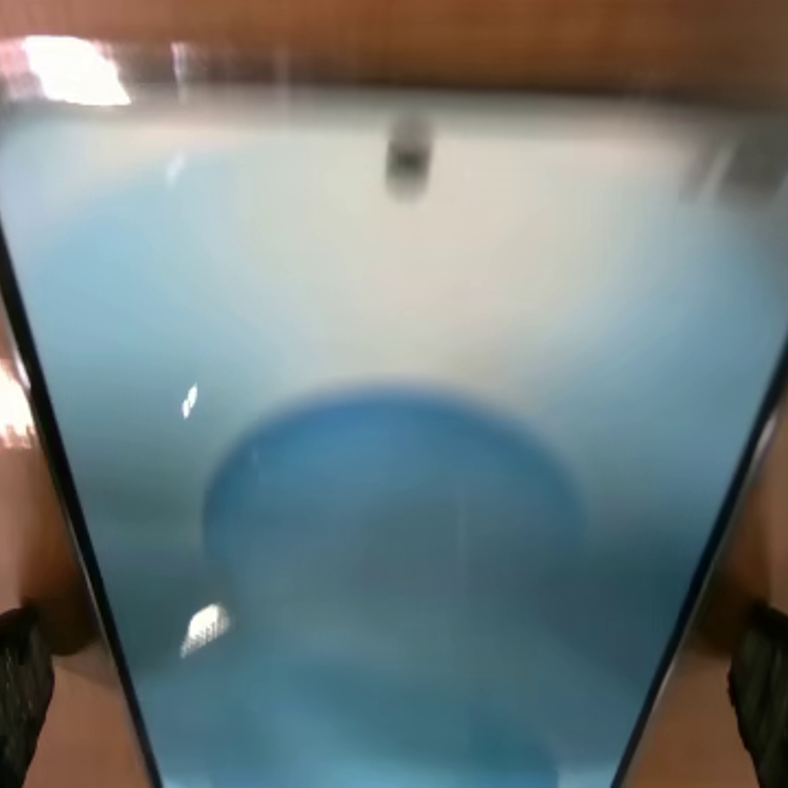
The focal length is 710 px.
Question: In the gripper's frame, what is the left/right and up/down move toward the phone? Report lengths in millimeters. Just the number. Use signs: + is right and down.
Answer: (2, -48)

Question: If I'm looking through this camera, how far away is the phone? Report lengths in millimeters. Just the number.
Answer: 71

